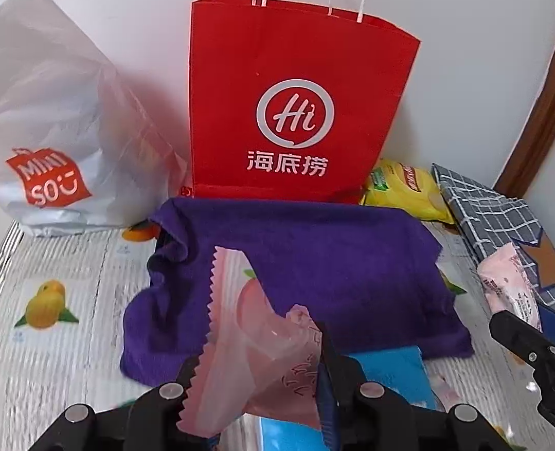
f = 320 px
Give me the depth of the white plastic bag near (38, 129).
1) 22.4 cm 2) 38.8 cm
-> 1
how far apart the crumpled pink snack packet near (254, 352) and the fruit-print tablecloth near (49, 305)
1) 7.5 cm 2) 31.5 cm 3) 15.4 cm
-> 2
Camera-to-point at (501, 139) range?
1) 102.1 cm 2) 54.3 cm
-> 2
Q: distance between the white plastic bag near (38, 129) and the purple cloth near (316, 274)?
1) 34.1 cm 2) 159.3 cm 3) 57.0 cm 4) 95.3 cm
-> 1
